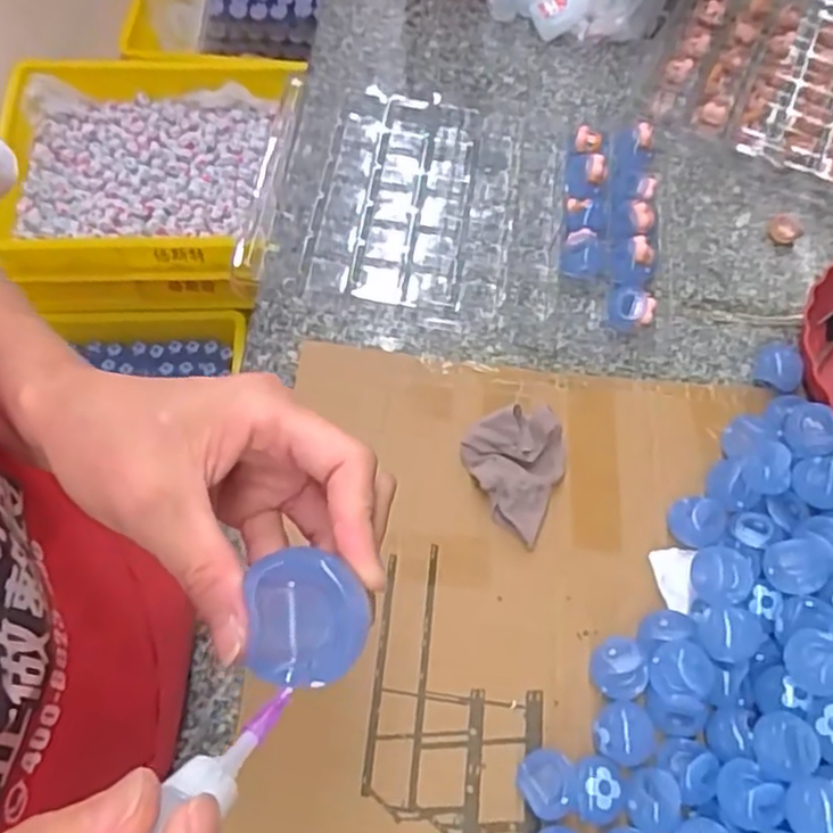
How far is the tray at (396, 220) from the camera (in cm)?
75.2
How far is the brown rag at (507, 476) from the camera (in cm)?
61.2
